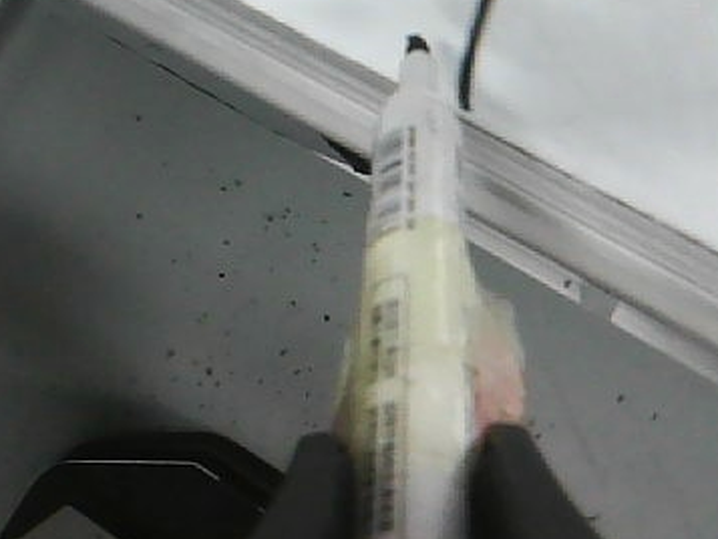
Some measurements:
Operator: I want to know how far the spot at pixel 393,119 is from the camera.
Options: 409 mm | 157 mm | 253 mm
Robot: 157 mm
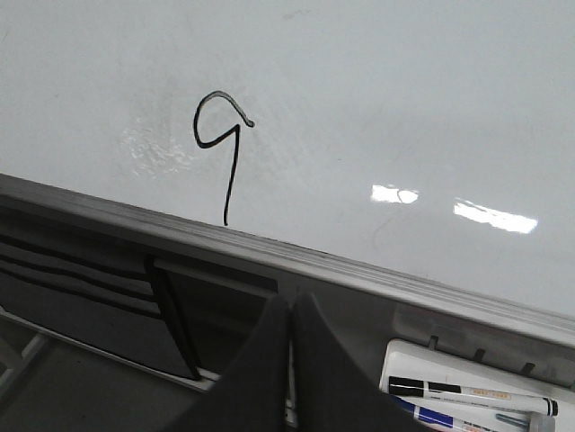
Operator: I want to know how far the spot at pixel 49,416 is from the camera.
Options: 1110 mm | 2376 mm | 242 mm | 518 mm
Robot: 1110 mm
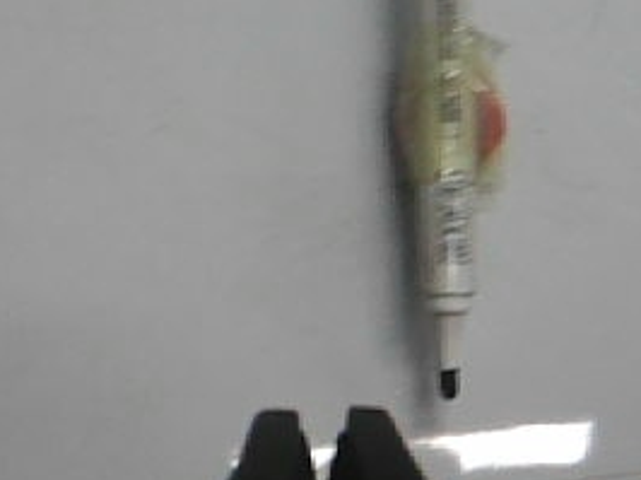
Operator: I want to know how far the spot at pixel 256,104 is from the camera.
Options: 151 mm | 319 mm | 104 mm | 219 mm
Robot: 319 mm
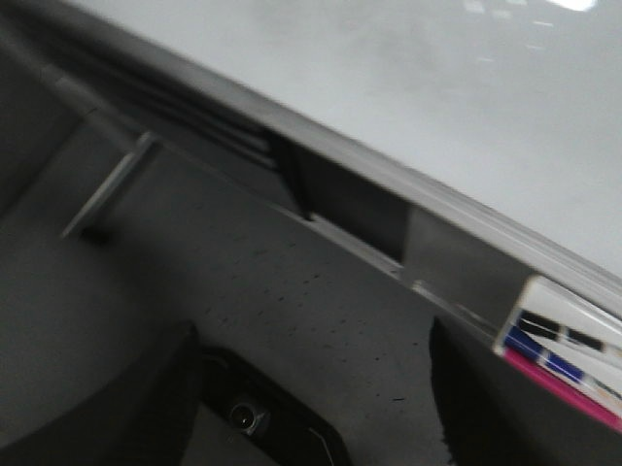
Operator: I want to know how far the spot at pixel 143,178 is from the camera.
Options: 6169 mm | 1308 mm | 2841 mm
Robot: 1308 mm
